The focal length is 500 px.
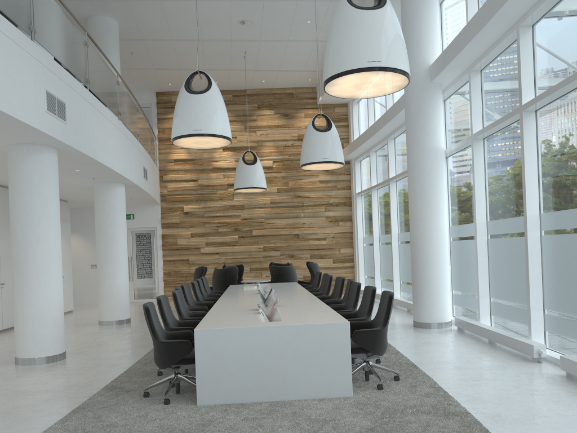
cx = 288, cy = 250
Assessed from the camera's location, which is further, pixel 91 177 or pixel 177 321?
pixel 91 177

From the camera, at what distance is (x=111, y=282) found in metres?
10.8

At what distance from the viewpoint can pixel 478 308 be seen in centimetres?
804

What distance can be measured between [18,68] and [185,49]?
7596 millimetres

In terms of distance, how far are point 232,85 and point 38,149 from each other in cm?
953

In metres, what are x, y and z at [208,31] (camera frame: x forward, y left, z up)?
(11.80, 1.88, 5.18)

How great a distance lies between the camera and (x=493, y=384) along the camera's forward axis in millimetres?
5135

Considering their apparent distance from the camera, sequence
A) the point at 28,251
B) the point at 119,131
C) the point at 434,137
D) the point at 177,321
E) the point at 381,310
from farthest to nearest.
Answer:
the point at 119,131 > the point at 434,137 > the point at 28,251 > the point at 177,321 > the point at 381,310

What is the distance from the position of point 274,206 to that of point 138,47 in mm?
6100

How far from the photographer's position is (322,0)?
34.5ft

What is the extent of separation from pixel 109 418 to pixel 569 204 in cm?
539

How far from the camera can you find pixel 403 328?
887 cm

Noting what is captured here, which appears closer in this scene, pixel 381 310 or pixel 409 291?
pixel 381 310

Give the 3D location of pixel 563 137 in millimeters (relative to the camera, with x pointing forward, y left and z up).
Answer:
(5803, -3196, 1315)

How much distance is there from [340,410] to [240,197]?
39.9ft

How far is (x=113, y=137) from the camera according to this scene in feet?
31.0

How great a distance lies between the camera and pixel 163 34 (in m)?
11.9

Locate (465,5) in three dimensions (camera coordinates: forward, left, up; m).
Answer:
(8.49, -3.00, 4.17)

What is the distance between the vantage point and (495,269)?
7.76 metres

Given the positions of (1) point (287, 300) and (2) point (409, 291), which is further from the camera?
(2) point (409, 291)

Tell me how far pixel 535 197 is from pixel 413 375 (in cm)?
286

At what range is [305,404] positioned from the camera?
4.66m

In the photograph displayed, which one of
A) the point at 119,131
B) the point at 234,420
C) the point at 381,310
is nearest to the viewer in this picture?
the point at 234,420
